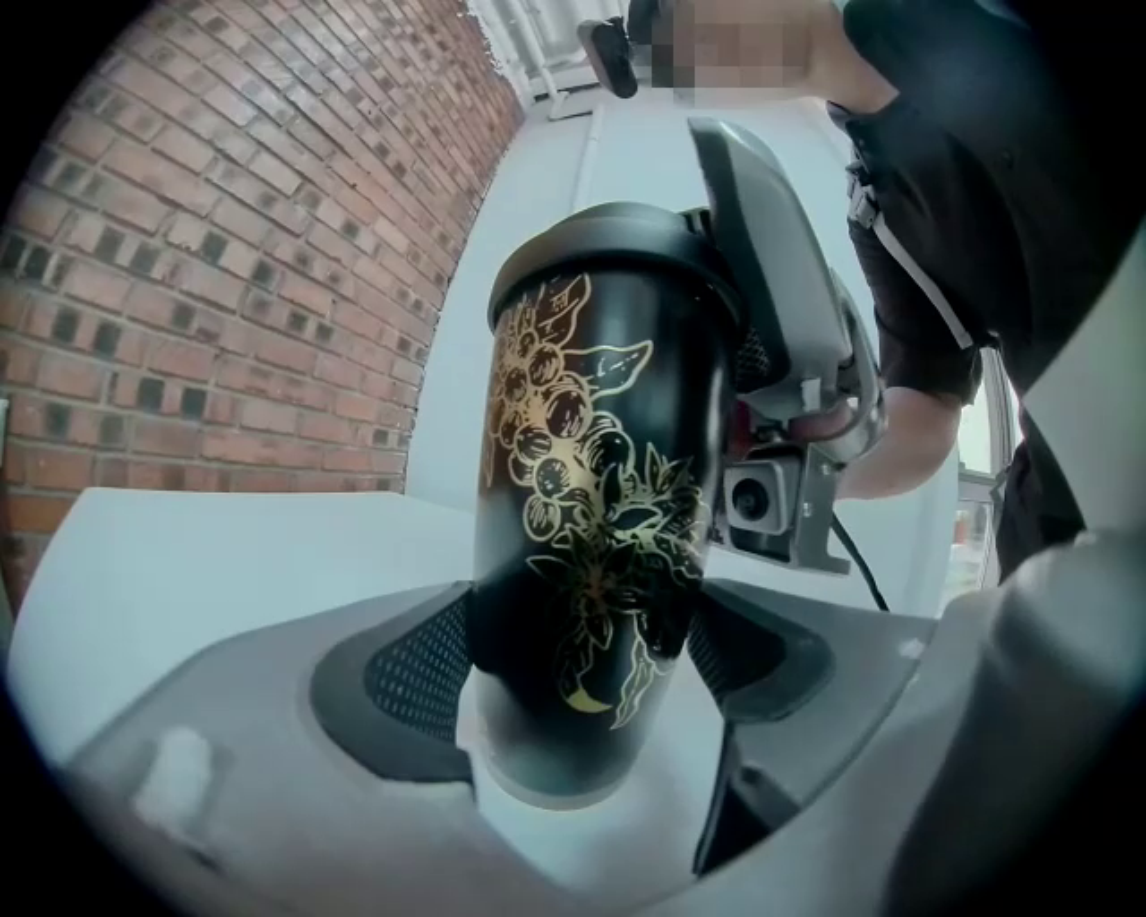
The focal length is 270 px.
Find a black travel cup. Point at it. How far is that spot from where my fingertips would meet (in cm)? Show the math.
Where the fingertips would meet: pixel (596, 579), depth: about 11.0 cm
Black travel cup: pixel (615, 314), depth: about 7.5 cm
Forward = object depth - fingertip depth = 7.5 - 11.0 = -3.5 cm
Right of the fingertips: about 0.3 cm
Down from the fingertips: about -9.5 cm
Distance = sqrt(forward^2 + right^2 + down^2) = sqrt((-3.5)^2 + 0.3^2 + (-9.5)^2) = 10.1 cm
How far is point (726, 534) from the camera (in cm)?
11.6
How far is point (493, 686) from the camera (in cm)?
9.0
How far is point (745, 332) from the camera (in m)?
0.071
